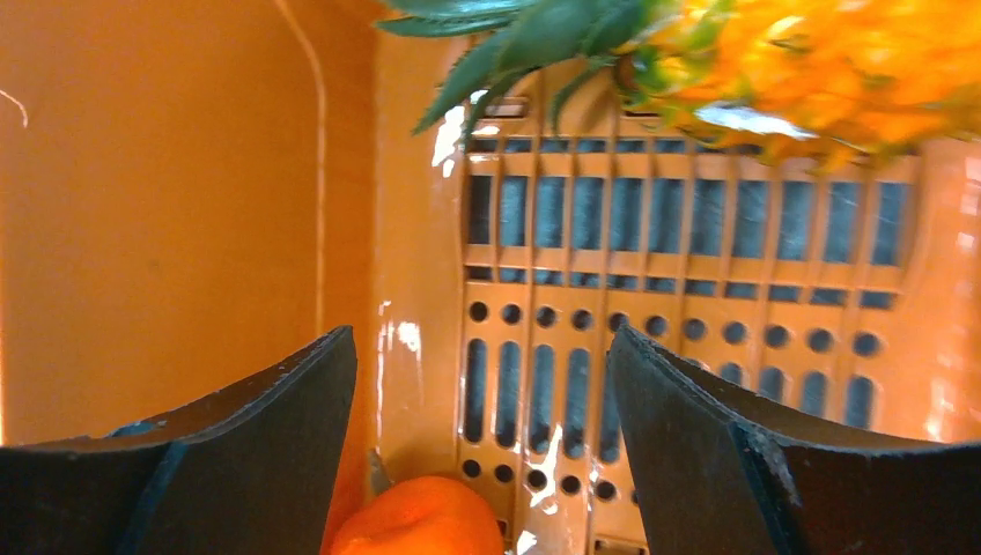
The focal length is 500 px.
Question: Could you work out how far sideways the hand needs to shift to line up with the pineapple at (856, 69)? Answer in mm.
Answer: 91 mm right

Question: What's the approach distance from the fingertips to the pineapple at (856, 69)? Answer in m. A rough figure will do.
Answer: 0.03 m

